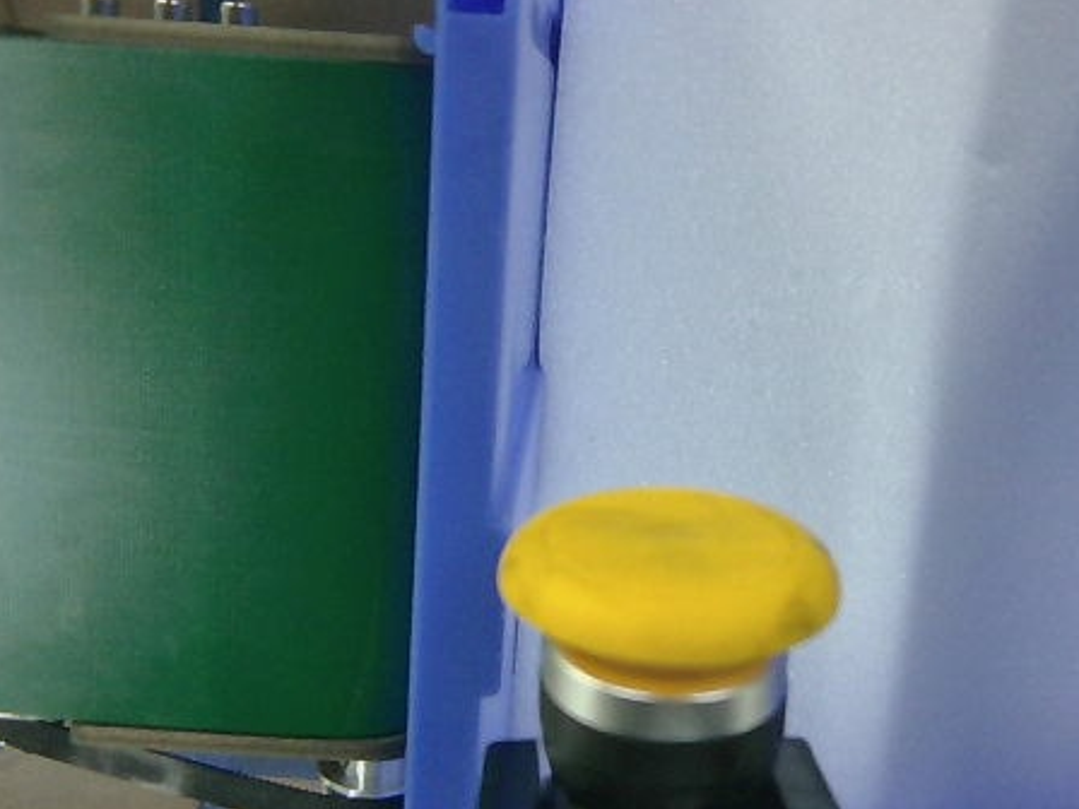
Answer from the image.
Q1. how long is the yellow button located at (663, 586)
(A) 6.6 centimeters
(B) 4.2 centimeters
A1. (B) 4.2 centimeters

